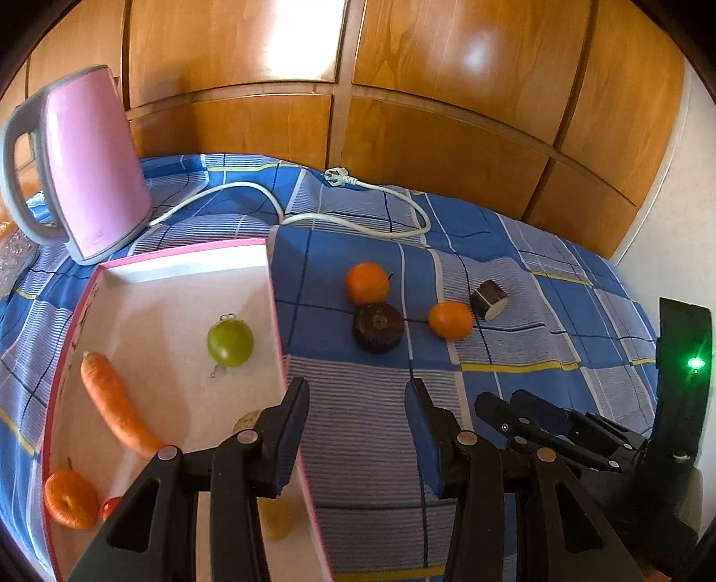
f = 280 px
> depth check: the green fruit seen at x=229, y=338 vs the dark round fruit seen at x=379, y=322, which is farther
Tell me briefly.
My answer is the dark round fruit.
